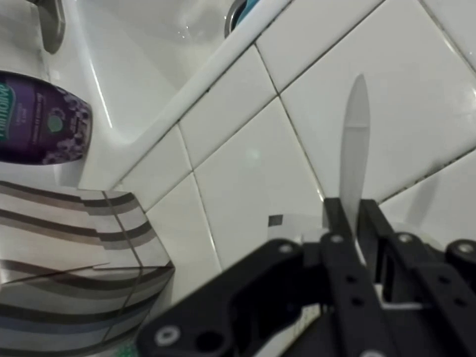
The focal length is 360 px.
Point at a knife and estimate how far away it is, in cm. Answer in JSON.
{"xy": [356, 144], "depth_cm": 16.5}
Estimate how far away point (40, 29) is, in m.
0.61
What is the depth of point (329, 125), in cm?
25.1
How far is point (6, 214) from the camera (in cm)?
27.6
